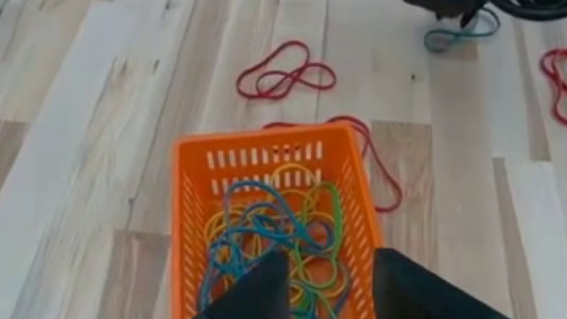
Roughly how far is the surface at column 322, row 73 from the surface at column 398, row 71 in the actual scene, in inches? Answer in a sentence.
The surface at column 322, row 73 and the surface at column 398, row 71 are 2.5 in apart.
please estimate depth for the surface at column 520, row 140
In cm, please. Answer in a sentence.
Seen from the camera, the surface at column 520, row 140 lies at a depth of 38.7 cm.
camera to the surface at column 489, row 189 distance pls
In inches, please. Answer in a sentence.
The distance between the lens and the surface at column 489, row 189 is 14.2 in.
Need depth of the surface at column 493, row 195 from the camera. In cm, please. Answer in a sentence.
The camera sees the surface at column 493, row 195 at a depth of 35.9 cm.
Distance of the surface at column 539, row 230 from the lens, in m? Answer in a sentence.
The surface at column 539, row 230 has a depth from the camera of 0.342 m.
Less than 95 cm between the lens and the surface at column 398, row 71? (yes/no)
Yes.
